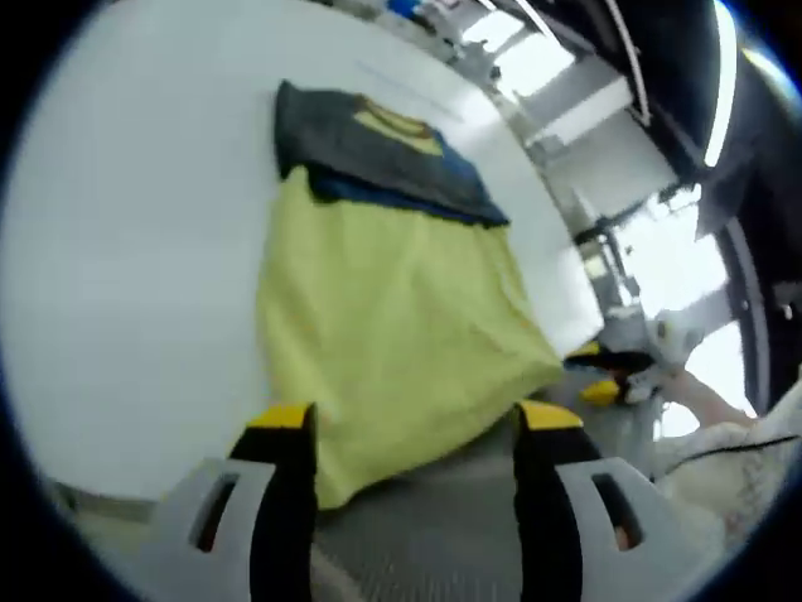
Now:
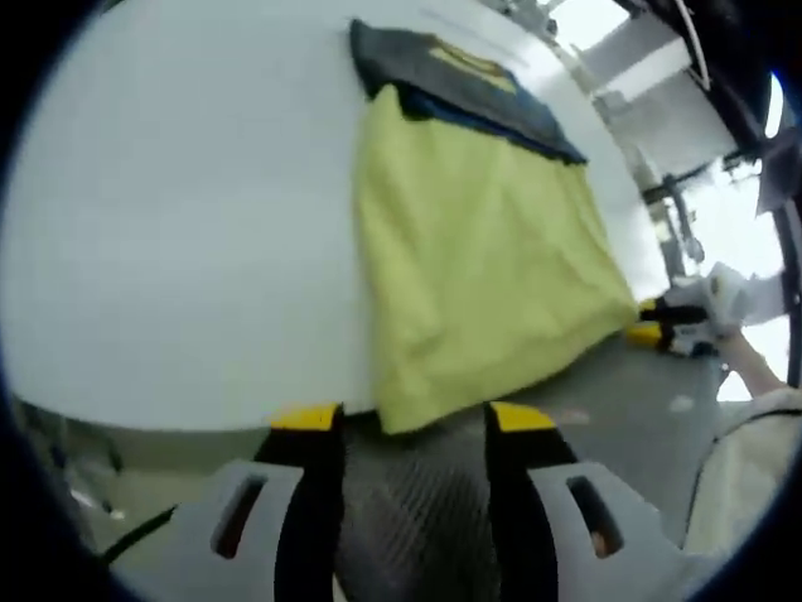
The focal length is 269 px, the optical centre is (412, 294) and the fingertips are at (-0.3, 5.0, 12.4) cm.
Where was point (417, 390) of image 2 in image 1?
[329, 470]
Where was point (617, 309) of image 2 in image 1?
[537, 371]
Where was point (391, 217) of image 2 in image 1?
[292, 315]
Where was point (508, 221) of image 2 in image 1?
[419, 302]
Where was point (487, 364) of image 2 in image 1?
[394, 443]
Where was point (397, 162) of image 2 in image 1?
[302, 254]
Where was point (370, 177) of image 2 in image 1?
[273, 273]
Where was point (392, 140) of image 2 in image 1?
[299, 230]
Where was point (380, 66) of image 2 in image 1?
[298, 142]
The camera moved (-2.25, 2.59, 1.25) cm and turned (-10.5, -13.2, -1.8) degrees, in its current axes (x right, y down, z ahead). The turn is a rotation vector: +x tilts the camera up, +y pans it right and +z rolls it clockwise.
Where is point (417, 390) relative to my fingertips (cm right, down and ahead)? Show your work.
Match in image 1: (329, 470)
Lens distortion: too large to triangulate
Depth by eye: about 13.7 cm
Right of the camera: about 0.2 cm
Down from the camera: about 5.1 cm
Offset = (right, down, depth) - fingertips = (0.2, 5.1, 13.7) - (-0.3, 5.0, 12.4) = (0.5, 0.1, 1.3) cm
Is that point where the fingertips would close? maybe
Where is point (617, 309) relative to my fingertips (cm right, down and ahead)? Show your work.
Match in image 1: (537, 371)
Lens distortion: too large to triangulate
Depth by eye: about 23.6 cm
Right of the camera: about 22.8 cm
Down from the camera: about 1.8 cm
Offset = (right, down, depth) - fingertips = (22.8, 1.8, 23.6) - (-0.3, 5.0, 12.4) = (23.1, -3.2, 11.2) cm
Is that point where the fingertips would close? no
